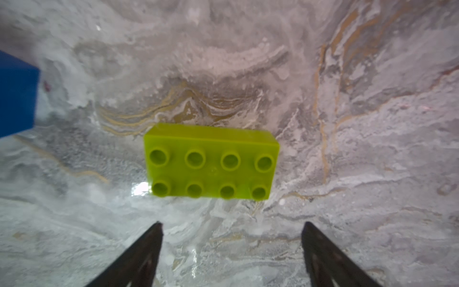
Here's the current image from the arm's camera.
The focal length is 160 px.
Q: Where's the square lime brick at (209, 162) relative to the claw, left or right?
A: left
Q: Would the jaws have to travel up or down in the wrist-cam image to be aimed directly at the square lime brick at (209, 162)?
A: up
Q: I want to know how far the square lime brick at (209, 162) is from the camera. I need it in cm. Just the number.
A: 7.9
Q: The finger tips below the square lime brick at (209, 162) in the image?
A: yes
